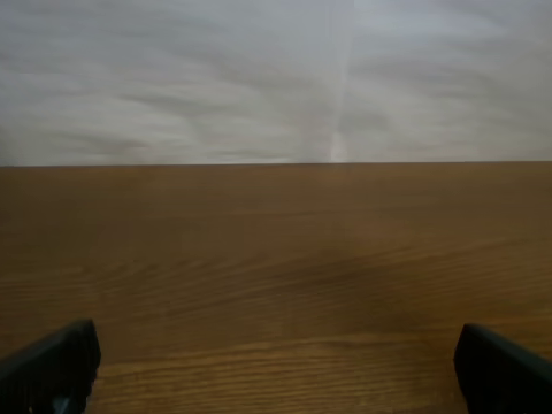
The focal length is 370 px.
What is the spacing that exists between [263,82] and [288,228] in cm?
24.7

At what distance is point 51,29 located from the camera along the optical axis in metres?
0.479

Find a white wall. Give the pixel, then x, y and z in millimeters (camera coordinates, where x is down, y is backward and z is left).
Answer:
(201,81), at (-189, -558, 111)

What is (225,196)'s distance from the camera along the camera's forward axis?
1.764 feet

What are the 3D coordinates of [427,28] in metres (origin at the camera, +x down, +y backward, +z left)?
(-0.284, -0.590, -0.240)

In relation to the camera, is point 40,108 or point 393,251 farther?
point 40,108

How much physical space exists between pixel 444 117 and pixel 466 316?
428 mm

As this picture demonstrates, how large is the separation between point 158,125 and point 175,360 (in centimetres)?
38.8

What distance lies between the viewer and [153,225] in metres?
0.457

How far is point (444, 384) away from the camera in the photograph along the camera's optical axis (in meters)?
0.295

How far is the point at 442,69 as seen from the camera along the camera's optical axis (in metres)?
0.628

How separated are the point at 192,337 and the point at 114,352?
62mm

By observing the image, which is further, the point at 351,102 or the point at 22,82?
the point at 351,102

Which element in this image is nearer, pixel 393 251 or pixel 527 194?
pixel 393 251

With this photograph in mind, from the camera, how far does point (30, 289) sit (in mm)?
349

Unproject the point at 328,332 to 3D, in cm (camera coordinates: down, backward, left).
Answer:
(11.3, -33.4, -4.7)

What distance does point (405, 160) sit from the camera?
2.310ft

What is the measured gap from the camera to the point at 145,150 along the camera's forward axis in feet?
1.937
